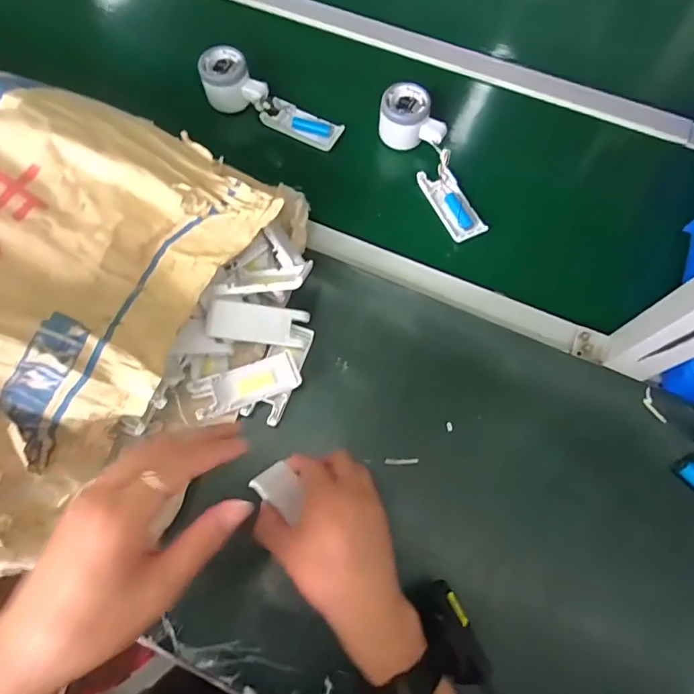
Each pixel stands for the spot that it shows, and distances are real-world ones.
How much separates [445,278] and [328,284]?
0.135 m

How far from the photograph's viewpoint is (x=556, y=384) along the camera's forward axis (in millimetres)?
475

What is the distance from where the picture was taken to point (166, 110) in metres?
1.443

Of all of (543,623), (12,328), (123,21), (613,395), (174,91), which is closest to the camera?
(12,328)

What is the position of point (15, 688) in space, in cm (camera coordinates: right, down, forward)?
(-16.6, 17.1, 23.0)

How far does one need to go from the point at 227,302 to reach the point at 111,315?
0.362 feet

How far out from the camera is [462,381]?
0.480 metres

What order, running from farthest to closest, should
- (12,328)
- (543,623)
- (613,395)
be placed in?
1. (613,395)
2. (543,623)
3. (12,328)

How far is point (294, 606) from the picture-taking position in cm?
41.1

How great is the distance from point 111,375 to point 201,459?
0.123m

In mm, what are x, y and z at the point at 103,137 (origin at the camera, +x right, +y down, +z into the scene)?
(-199, -171, 376)

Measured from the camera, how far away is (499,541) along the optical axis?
432mm

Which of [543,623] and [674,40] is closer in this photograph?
[543,623]

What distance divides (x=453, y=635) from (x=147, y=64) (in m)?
1.629

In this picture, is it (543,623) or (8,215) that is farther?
(543,623)

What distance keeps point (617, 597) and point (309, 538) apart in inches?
11.79

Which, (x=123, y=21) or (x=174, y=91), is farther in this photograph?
(x=174, y=91)

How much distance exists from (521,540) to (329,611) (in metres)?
0.209

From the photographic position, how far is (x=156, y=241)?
0.411 m

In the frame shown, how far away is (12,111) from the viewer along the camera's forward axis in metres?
0.350

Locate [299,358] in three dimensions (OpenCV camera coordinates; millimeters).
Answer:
(-50, 12, 480)

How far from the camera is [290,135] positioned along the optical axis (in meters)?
0.602

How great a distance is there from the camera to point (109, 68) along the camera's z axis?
53.36 inches
